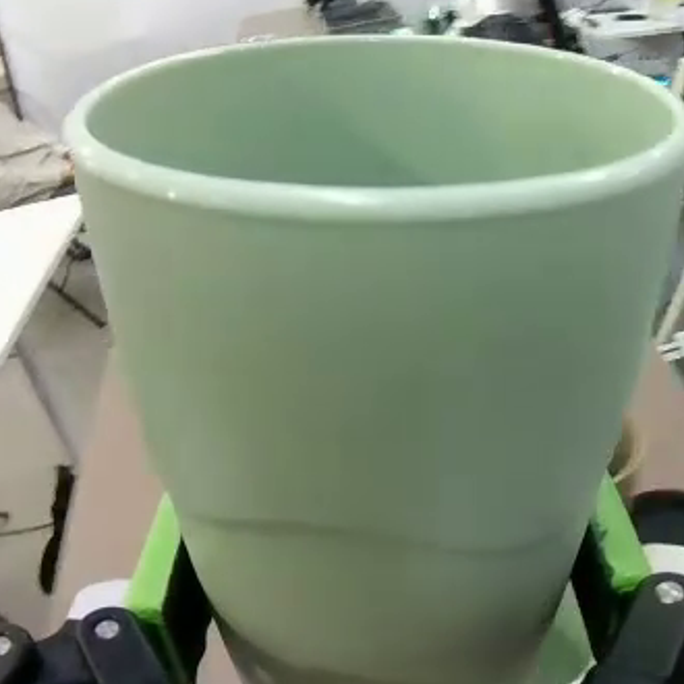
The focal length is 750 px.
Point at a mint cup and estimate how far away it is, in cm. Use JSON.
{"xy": [380, 251], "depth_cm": 6.1}
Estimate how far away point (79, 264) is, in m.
2.987
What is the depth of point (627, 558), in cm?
10.8
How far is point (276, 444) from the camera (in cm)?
7.4
